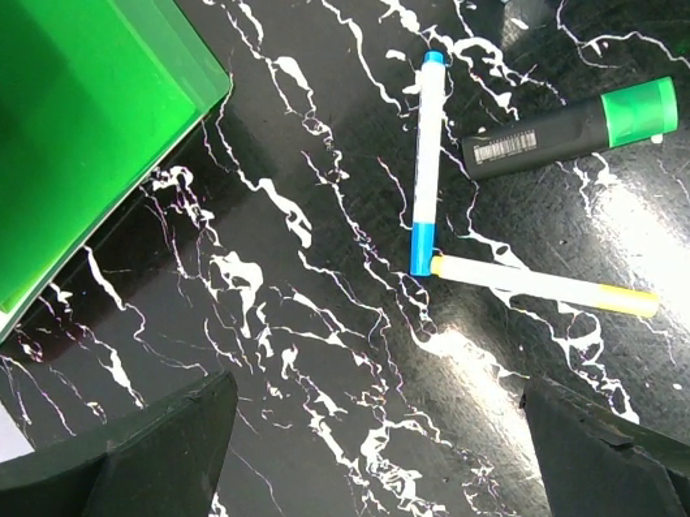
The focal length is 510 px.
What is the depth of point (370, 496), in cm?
33.2
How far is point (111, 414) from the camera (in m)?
0.376
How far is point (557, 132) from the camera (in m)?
0.260
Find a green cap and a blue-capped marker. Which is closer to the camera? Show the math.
Green cap: pixel (641, 111), depth: about 24.8 cm
Blue-capped marker: pixel (432, 72), depth: about 27.7 cm
Comparison: 24.8 < 27.7
Closer to the camera: green cap
